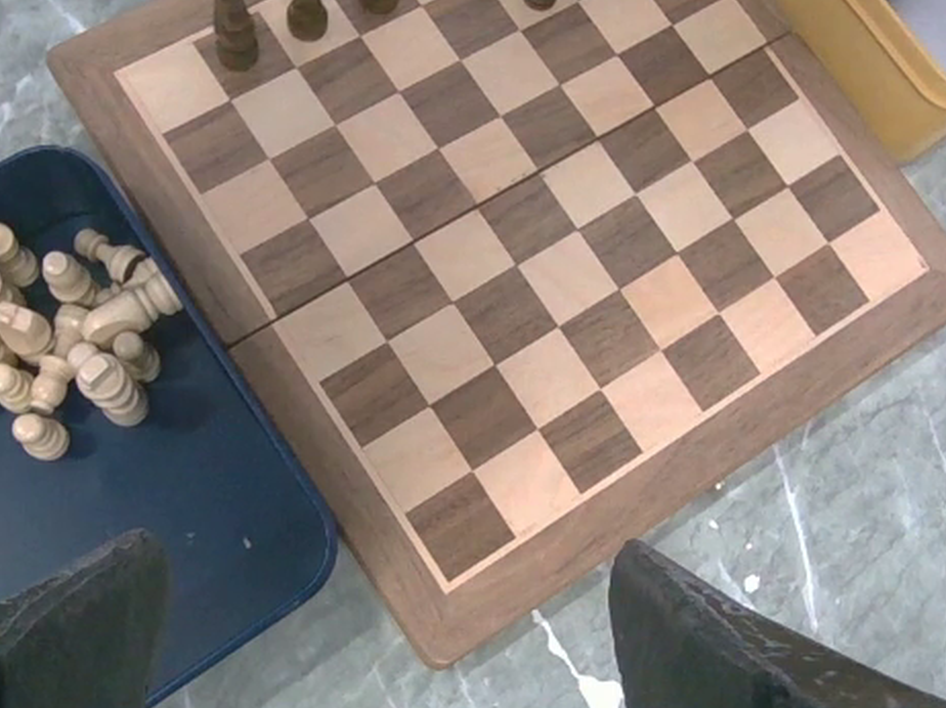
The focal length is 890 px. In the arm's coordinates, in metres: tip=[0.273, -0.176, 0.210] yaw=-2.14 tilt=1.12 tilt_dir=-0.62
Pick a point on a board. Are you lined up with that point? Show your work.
Board: at (547, 297)
Going straight down, the gripper lands at: (344, 605)
Gap right in the image: about 0.075 m
Gap up in the image: about 0.120 m
Image right, in the arm's axes = (cos(yaw), sin(yaw)) = (cos(-2.14), sin(-2.14)) = (-0.539, -0.842)
Image up, in the arm's axes = (-sin(yaw), cos(yaw)) = (0.842, -0.539)
Move = gap right * image right + gap up * image up = 0.075 * (-0.539, -0.842) + 0.120 * (0.842, -0.539) = (0.061, -0.128) m
Goal = tip + move = (0.273, -0.176) + (0.061, -0.128) = (0.334, -0.304) m
Length of the move = sqrt(0.061^2 + (-0.128)^2) = 0.142 m
Lined up (within 0.02 m)? 0.142 >= 0.02, so no
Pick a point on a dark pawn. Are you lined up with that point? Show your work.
Dark pawn: at (306, 15)
Going straight down, the gripper lands at: (344, 605)
Gap right in the image: about -0.026 m
Gap up in the image: about 0.229 m
Image right, in the arm's axes = (cos(yaw), sin(yaw)) = (cos(-2.14), sin(-2.14)) = (-0.539, -0.842)
Image up, in the arm's axes = (-sin(yaw), cos(yaw)) = (0.842, -0.539)
Move = gap right * image right + gap up * image up = -0.026 * (-0.539, -0.842) + 0.229 * (0.842, -0.539) = (0.207, -0.102) m
Goal = tip + move = (0.273, -0.176) + (0.207, -0.102) = (0.480, -0.278) m
Length of the move = sqrt(0.207^2 + (-0.102)^2) = 0.231 m
Lined up (within 0.02 m)? 0.231 >= 0.02, so no
